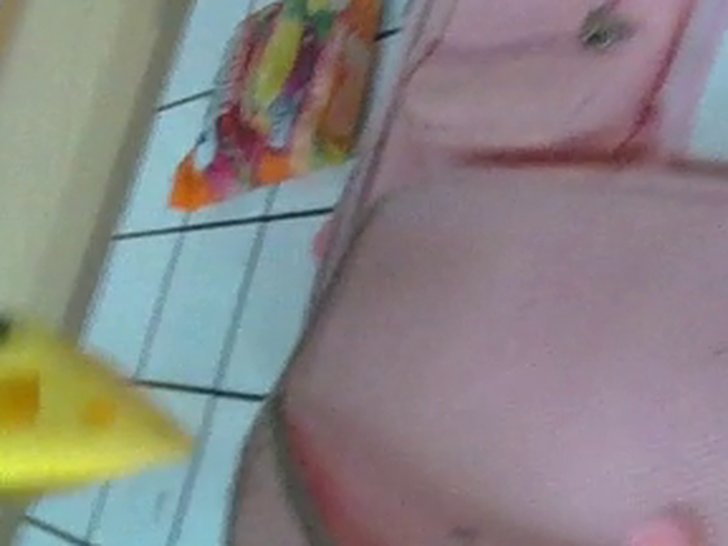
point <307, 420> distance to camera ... 0.305 m
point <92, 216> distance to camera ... 0.793 m
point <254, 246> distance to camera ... 0.569 m
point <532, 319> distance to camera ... 0.246 m
